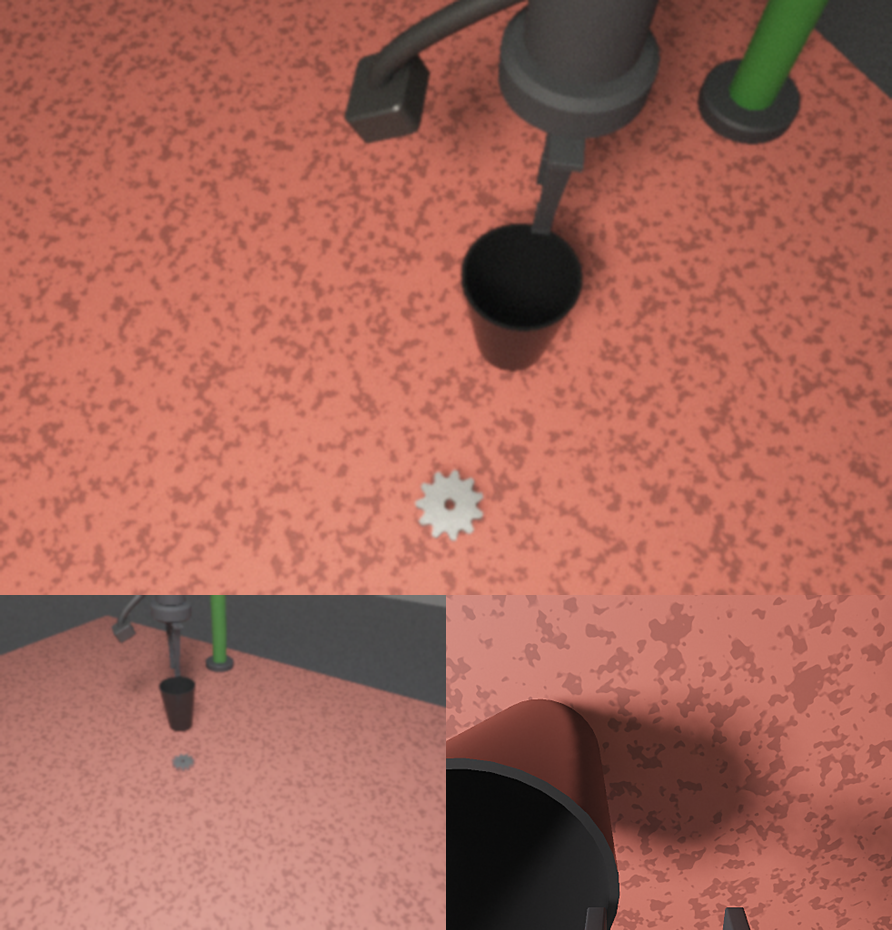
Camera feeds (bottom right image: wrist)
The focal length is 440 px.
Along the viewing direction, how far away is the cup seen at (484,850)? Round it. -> It's about 18 centimetres away.
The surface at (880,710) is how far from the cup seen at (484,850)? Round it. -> They're about 20 centimetres apart.
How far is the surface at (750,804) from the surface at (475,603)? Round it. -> Estimated: 17 centimetres.
